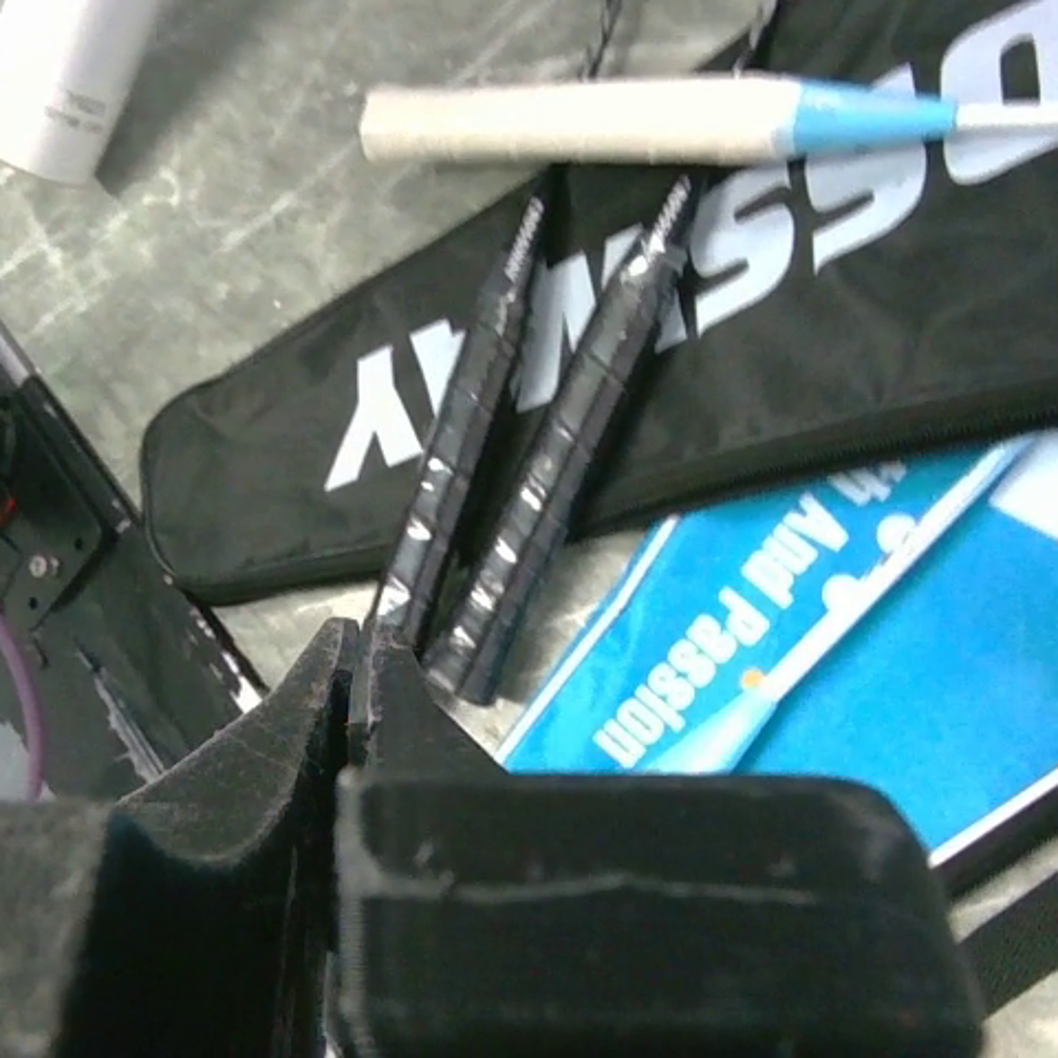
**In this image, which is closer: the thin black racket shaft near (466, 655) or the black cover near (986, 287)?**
the black cover

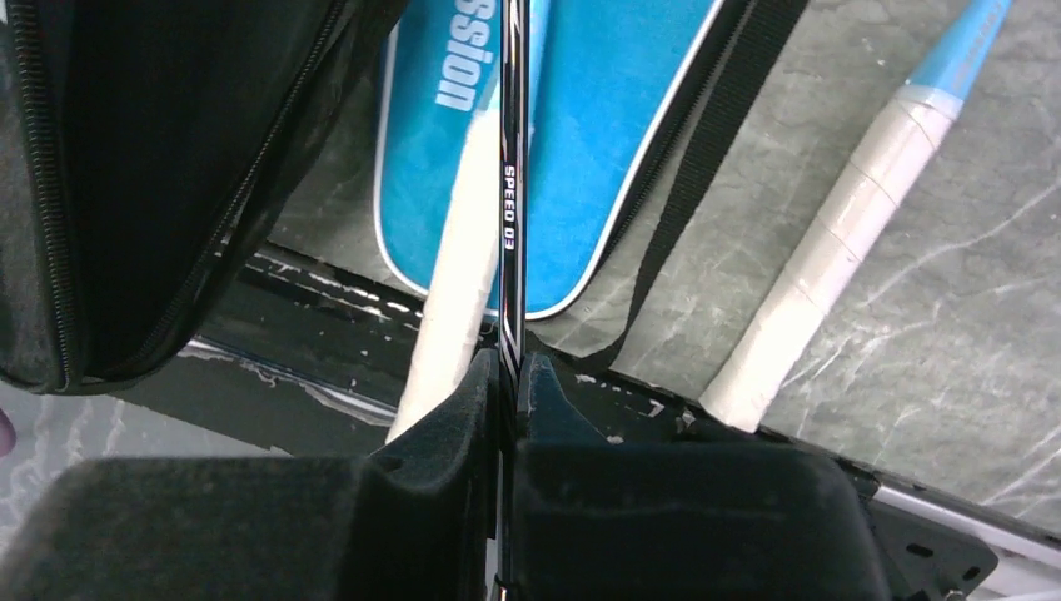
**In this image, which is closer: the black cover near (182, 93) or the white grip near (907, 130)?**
the black cover

